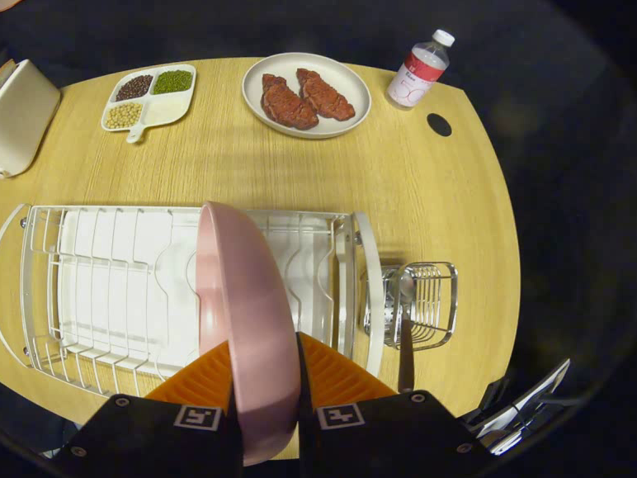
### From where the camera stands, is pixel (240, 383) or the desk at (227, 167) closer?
pixel (240, 383)

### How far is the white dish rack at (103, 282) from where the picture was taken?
9.9 inches

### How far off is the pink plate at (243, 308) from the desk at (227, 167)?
11.4 inches

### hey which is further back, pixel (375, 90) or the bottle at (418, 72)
pixel (375, 90)

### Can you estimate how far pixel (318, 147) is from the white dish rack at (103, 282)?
14.1 inches

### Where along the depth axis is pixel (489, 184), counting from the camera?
16.6 inches

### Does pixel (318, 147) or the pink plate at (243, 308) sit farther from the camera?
pixel (318, 147)

